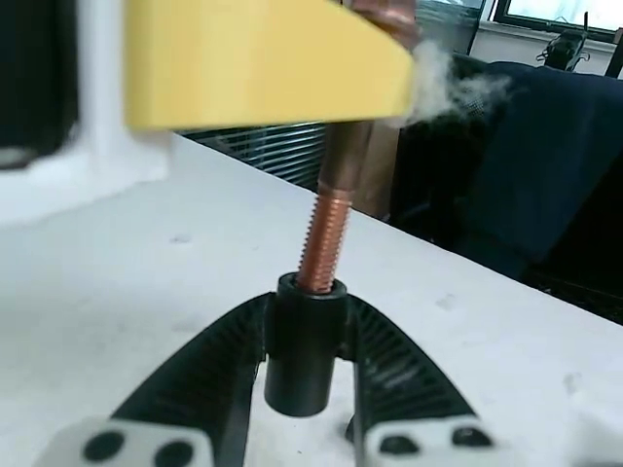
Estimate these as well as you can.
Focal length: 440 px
Can you see whether the bolt at x=326, y=238 or the point at x=250, y=292 is farther from the camera? Answer in JSON. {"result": "point at x=250, y=292"}
Looking at this photo, what's the depth of the black sleeve at x=304, y=341? Report lengths in millimeters. Roughly is fine. Answer in JSON. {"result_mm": 117}
What's the depth to the point at x=307, y=449? Report lengths in millimeters. Roughly is fine. Answer in JSON. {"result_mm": 235}
What's the depth to the point at x=235, y=412? Report lengths in millimeters. Roughly is fine. Answer in JSON. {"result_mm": 85}
When you look at this photo, can you tell me which of the two, the point at x=87, y=362 or the point at x=451, y=334, is positioned farther away from the camera that took it? Answer in JSON. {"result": "point at x=451, y=334"}
Please tell me the depth of the point at x=121, y=449 as seen from the camera. Report lengths in millimeters. Roughly is fine. Answer in JSON. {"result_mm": 71}
